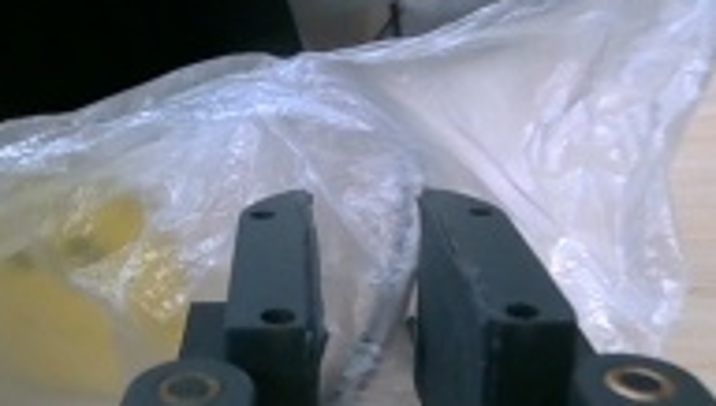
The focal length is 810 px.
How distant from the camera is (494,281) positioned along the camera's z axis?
0.277ft

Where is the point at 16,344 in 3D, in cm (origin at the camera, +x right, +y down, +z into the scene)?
(-6.4, 2.7, 14.7)

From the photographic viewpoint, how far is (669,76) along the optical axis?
0.172m

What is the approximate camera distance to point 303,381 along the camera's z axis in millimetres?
80

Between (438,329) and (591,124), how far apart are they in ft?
0.287

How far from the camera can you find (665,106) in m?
0.171

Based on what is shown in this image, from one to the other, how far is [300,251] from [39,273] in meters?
0.077

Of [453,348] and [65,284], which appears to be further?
[65,284]

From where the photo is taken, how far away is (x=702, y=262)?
0.307 m

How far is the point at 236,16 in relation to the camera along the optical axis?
4.727ft

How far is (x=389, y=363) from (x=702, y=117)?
0.306 meters

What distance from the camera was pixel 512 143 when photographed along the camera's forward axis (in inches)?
6.54

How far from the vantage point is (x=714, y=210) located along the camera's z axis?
1.073 feet

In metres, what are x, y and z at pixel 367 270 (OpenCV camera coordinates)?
(0.001, 0.010, 0.122)

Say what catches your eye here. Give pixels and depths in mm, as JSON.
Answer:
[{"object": "bag", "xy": [546, 117], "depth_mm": 168}]

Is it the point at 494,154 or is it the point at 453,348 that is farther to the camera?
the point at 494,154

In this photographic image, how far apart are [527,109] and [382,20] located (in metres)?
2.015
